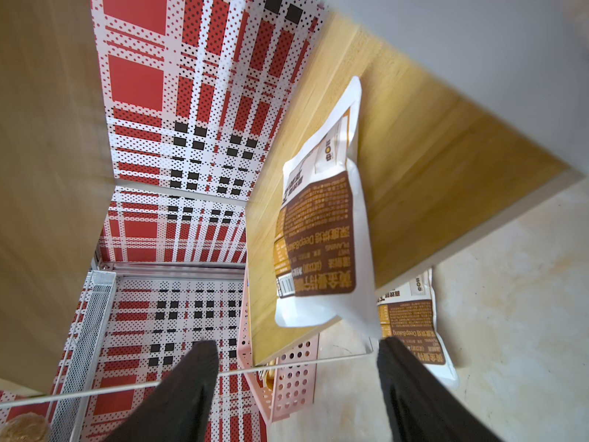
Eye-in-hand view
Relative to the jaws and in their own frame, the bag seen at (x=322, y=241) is one centimetre right, two centimetres up and four centimetres forward.
